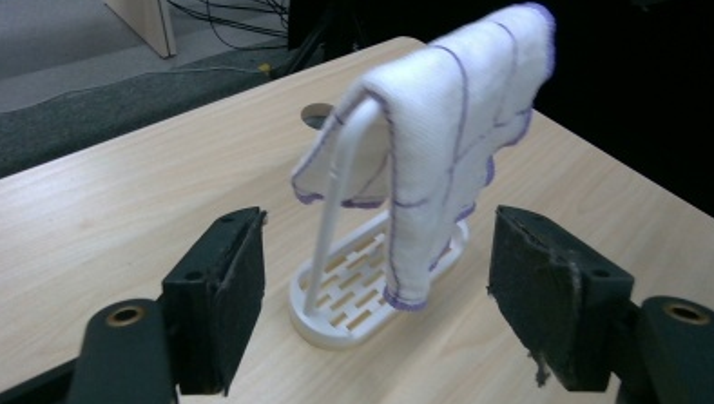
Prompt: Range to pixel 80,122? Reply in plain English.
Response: 1220 mm.

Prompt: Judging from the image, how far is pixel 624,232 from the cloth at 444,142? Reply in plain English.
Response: Around 339 mm, point to point.

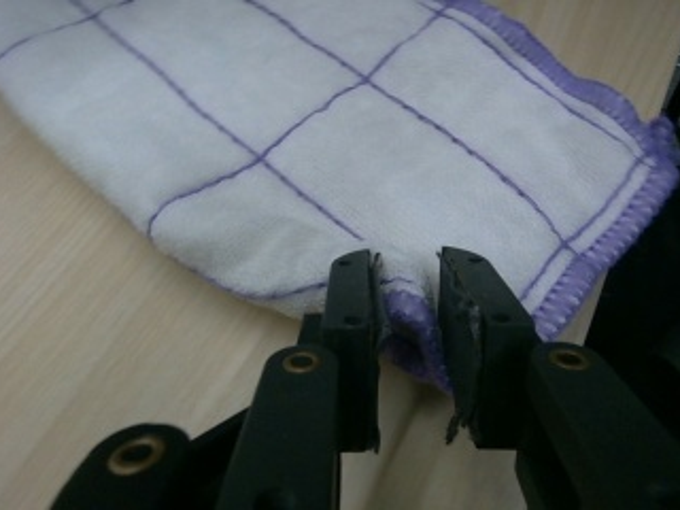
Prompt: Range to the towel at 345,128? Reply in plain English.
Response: 140 mm.

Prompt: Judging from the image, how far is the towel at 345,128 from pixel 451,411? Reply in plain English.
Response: Around 85 mm, point to point.

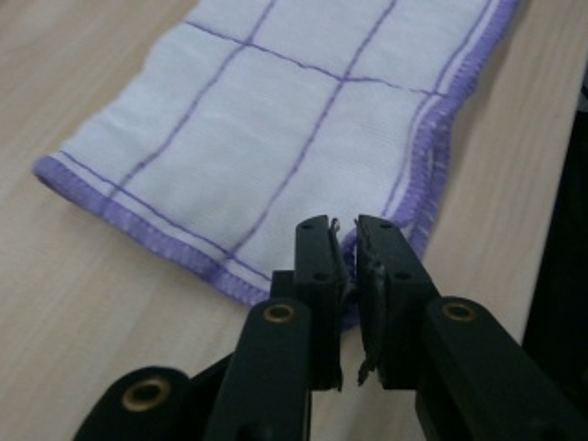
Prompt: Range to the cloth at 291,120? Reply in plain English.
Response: 153 mm.

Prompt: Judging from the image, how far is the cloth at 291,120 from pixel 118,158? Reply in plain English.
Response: Around 63 mm, point to point.

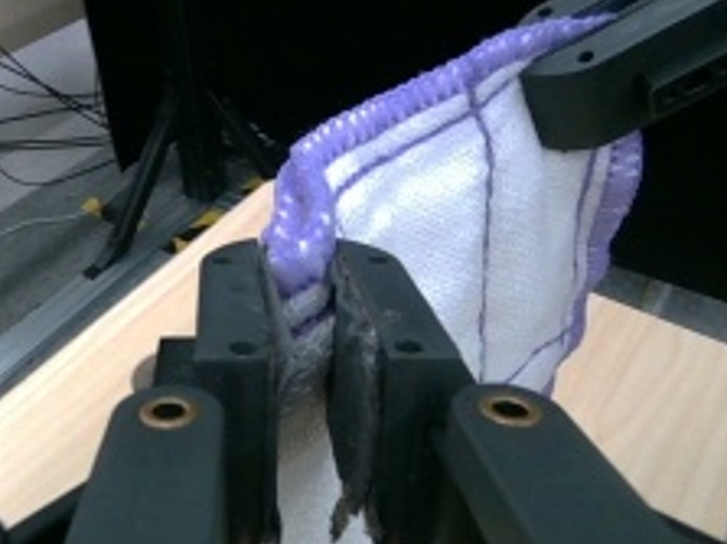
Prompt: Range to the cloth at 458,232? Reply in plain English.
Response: 130 mm.

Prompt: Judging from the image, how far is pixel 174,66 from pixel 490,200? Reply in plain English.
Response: Around 1368 mm, point to point.

